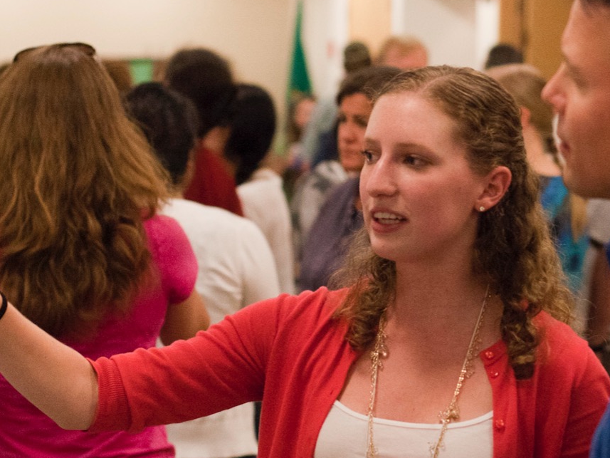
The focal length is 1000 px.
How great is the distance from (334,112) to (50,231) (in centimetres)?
410

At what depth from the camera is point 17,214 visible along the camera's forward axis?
1.73 meters

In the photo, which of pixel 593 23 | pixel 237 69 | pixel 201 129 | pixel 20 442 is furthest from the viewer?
pixel 237 69

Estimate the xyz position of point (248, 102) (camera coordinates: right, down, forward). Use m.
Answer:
(-0.19, -0.42, 3.33)

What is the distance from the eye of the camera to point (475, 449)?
137 cm

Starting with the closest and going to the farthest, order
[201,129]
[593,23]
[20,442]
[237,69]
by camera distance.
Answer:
[593,23] < [20,442] < [201,129] < [237,69]

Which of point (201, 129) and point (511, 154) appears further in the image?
point (201, 129)

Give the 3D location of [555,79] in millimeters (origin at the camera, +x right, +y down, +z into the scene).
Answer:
(260, -155, 1059)

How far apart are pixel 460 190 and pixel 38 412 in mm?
842

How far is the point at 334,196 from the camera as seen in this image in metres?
2.76

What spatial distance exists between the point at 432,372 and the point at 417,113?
0.38 m

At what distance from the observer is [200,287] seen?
2.35 metres

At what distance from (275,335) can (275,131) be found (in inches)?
81.8

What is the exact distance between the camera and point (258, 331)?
1.53 m

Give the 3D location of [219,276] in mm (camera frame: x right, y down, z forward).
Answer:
(-204, 112, 2367)

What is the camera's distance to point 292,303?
1562 mm

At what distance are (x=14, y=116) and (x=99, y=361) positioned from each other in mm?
560

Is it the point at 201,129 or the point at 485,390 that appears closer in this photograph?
the point at 485,390

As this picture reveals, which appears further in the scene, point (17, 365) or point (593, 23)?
point (17, 365)

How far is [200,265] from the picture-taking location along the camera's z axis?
2353mm

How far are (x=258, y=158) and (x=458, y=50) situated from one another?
6535mm

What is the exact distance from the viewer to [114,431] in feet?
5.09

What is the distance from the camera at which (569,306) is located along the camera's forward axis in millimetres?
1558
